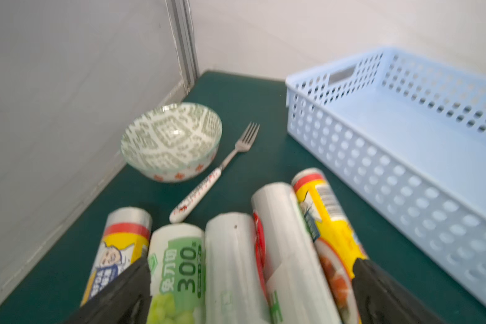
(1) Does nudging the white-green roll at (176, 250) on its right side, as the camera sees it, move it closer or farther, relative to the white roll at (304, 313)?
Solution: farther
(2) If the white-green roll at (176, 250) were moved slightly rightward in the frame, would it get farther from the white roll at (304, 313) in the image?
Solution: no
